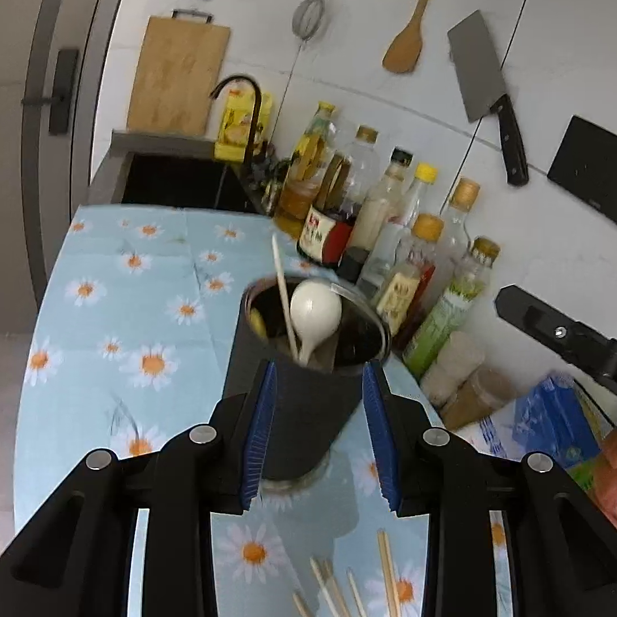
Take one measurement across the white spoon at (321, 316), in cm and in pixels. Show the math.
Actual size ≈ 3.9 cm
Edges: (292, 323), (341, 313)
Size in the image = √((341 - 292)² + (323 - 313)²) = 50 px
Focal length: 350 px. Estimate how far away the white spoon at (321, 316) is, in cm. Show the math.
Depth = focal length · actual size / size in the image = 350 · 3.9 / 50 = 27.3 cm
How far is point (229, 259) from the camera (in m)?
0.56
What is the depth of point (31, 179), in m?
0.82
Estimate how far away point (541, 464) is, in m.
0.06
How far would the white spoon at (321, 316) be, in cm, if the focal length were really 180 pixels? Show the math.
Depth = focal length · actual size / size in the image = 180 · 3.9 / 50 = 14.0 cm
